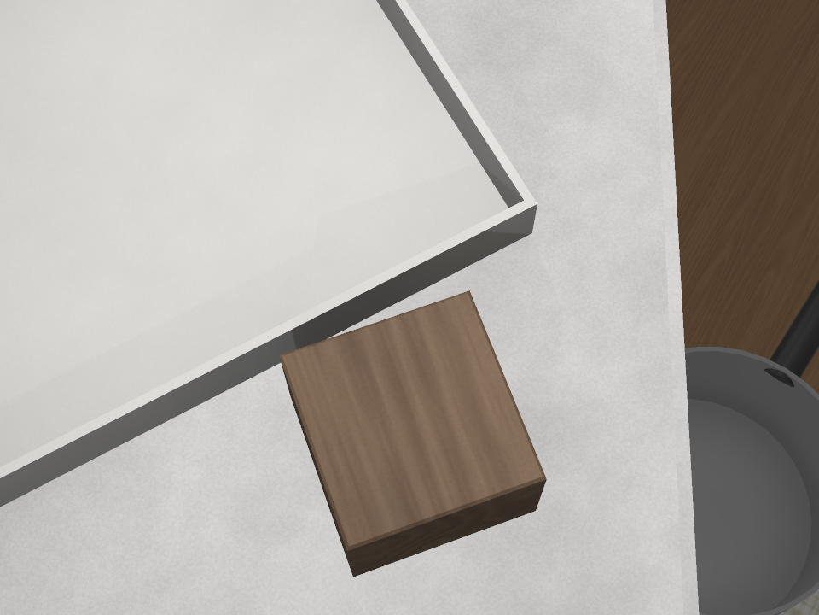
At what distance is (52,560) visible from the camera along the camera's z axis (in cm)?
37.4

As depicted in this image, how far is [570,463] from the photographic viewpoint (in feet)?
1.26

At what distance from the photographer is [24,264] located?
0.40 meters

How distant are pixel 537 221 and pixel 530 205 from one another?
2.1cm

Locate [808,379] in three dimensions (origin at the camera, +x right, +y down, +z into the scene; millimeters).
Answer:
(459, 83, 1606)

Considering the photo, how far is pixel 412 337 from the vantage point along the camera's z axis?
1.174 feet

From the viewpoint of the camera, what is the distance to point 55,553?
0.38 metres

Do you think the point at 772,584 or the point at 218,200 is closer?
the point at 218,200

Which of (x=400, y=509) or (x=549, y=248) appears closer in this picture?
(x=400, y=509)

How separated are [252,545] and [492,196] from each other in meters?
0.12

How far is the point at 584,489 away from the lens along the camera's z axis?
0.38 meters

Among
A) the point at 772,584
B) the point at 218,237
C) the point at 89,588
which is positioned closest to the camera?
the point at 89,588

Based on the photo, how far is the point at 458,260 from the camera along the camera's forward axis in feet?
1.30

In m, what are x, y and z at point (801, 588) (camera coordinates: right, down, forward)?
(0.243, 0.174, 0.865)

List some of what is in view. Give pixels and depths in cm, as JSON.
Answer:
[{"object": "block", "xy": [413, 432], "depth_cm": 34.9}]

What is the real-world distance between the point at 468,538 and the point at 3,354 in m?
0.14

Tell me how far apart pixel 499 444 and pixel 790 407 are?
59.4 cm

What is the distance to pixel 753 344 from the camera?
5.320 ft
